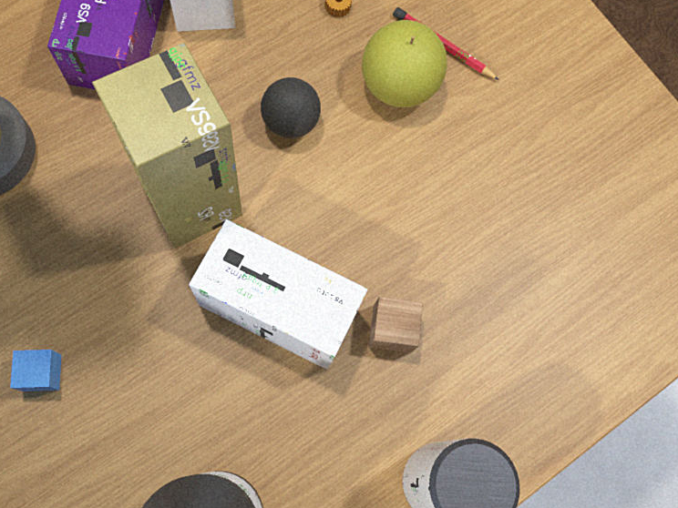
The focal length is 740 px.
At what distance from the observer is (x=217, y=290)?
0.59m

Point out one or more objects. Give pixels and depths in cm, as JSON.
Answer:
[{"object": "can", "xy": [462, 482], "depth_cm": 52.4}, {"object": "box", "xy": [105, 26], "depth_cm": 65.5}, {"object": "gear", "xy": [338, 2], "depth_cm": 76.1}, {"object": "pencil", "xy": [451, 47], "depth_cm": 74.8}]

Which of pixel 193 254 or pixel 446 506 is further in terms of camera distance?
pixel 193 254

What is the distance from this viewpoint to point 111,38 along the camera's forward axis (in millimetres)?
652

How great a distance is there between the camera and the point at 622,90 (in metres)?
0.76

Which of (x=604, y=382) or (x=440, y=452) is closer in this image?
(x=440, y=452)

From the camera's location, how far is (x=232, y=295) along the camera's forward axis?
23.08 inches

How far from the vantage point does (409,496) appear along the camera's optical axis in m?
0.61

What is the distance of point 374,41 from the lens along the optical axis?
0.68m

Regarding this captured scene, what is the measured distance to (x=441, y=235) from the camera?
0.70 m

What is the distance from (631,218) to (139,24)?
50.2 cm

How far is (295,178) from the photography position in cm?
70.6

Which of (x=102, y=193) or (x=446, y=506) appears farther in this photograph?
(x=102, y=193)

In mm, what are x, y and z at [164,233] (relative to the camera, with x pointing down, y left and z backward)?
(-19, 161, -680)

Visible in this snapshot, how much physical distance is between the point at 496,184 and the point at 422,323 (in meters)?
0.16

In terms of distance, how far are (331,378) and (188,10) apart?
0.37 metres

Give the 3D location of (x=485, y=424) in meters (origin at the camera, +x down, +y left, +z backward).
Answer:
(0.152, -0.130, -0.658)

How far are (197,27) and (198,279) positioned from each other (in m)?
0.29
